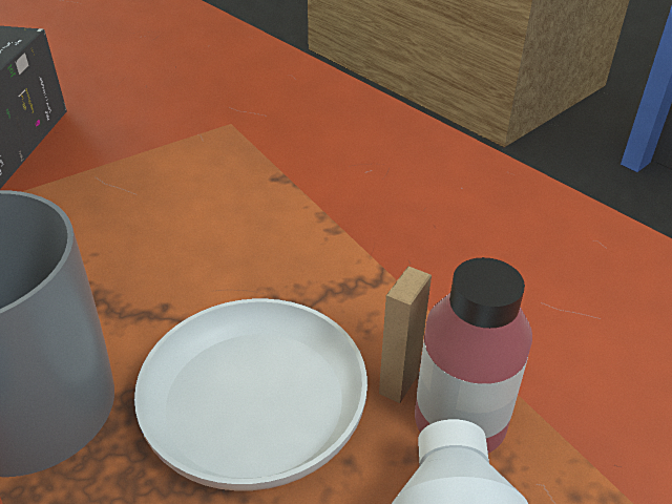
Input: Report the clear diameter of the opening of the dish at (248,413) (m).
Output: 0.110 m
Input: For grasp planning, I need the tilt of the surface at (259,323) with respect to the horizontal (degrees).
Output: 41°
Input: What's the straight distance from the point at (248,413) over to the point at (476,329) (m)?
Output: 0.131 m
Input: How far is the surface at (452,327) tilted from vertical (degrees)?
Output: 29°
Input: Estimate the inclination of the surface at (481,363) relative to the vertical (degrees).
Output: 28°
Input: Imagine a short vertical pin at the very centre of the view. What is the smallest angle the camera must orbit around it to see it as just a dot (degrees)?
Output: 49°
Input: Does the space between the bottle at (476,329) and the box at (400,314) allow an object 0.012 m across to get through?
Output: no
